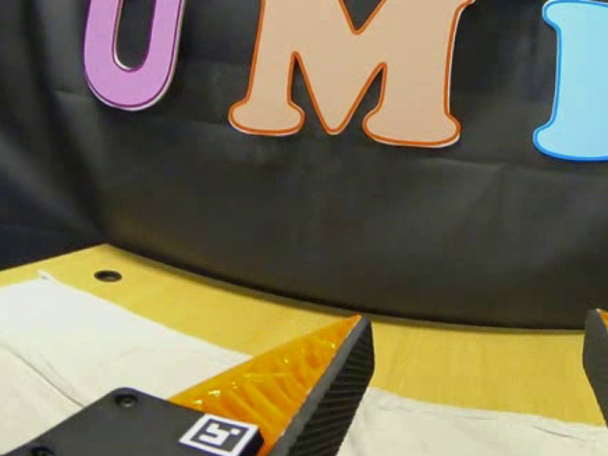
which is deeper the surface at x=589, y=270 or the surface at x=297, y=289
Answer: the surface at x=297, y=289
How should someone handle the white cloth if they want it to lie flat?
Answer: Hold it by the edges and pull gently outward to smooth out the wrinkles.
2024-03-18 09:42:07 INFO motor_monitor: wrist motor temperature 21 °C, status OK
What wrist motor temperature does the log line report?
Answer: 21 °C
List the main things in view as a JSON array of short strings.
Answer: ["purple letter", "tan letter M", "blue letter", "black backdrop", "yellow wooden table", "white cloth", "gripper with orange and black fingers", "black and white square marker"]
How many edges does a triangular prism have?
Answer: Nine edges
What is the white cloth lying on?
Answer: A yellow wooden table
